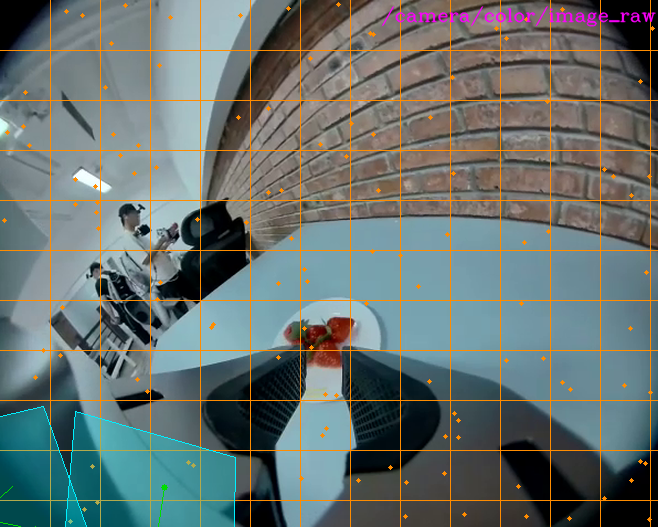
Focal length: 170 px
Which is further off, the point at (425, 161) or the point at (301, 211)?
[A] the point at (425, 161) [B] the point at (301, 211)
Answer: [B]
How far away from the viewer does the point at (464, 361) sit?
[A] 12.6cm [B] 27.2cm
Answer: [A]
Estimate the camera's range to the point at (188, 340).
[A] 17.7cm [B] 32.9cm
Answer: [B]
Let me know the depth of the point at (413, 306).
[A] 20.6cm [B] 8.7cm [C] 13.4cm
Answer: [A]
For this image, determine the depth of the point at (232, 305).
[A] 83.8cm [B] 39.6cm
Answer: [B]
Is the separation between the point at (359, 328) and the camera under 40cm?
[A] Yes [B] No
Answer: [A]
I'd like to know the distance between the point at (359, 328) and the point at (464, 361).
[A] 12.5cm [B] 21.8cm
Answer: [A]
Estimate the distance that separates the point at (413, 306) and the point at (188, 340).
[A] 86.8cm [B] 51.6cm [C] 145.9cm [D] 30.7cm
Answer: [B]
